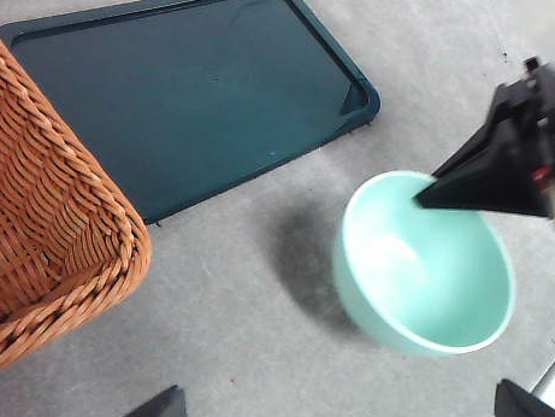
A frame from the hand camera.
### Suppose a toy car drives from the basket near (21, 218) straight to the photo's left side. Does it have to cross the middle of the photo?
no

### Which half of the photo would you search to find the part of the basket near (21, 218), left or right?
left

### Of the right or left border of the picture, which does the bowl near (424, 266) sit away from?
left

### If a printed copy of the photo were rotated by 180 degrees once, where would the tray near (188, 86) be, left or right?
right

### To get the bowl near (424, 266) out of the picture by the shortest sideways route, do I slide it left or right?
right

